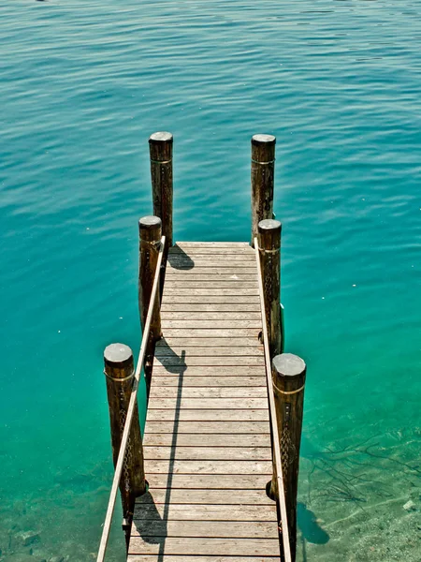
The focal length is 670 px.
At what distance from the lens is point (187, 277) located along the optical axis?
426 inches

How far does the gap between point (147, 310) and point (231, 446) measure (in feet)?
8.93

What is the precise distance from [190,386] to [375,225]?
8857 millimetres

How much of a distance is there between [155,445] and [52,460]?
11.4ft

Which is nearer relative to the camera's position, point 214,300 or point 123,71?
point 214,300

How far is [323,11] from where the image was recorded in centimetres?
3612

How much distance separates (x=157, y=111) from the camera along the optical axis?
21656 millimetres

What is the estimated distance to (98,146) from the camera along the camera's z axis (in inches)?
770

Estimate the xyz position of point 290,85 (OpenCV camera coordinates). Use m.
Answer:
(2.87, -7.01, 24.16)

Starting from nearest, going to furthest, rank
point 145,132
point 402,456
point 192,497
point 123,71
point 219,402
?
point 192,497, point 219,402, point 402,456, point 145,132, point 123,71

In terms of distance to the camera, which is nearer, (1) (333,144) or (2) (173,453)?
(2) (173,453)

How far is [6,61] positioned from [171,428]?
77.1ft

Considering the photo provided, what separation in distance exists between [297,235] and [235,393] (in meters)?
7.91

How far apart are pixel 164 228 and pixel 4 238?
5.88 meters

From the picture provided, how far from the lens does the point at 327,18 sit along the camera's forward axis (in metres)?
34.5

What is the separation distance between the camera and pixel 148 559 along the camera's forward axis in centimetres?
621

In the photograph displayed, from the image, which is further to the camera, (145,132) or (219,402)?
(145,132)

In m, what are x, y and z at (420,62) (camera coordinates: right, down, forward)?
(8.15, -8.48, 26.09)

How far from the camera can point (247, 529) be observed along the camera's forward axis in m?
6.47

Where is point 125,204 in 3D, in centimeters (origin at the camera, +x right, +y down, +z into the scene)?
(-210, -189, 1669)

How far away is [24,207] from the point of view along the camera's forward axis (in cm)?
1652

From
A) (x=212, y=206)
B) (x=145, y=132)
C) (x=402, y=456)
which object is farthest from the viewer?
(x=145, y=132)

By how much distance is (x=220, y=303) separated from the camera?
33.3 feet
